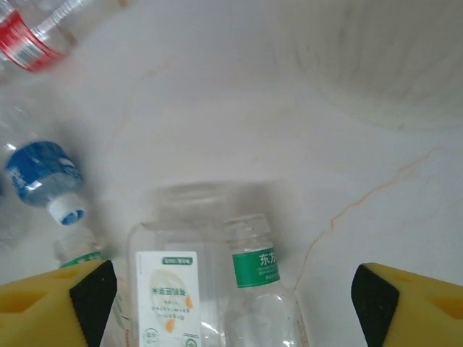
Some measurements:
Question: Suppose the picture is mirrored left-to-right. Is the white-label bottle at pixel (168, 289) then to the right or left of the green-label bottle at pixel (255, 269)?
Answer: Right.

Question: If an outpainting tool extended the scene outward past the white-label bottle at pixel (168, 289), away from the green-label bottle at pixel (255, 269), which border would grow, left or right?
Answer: Left.

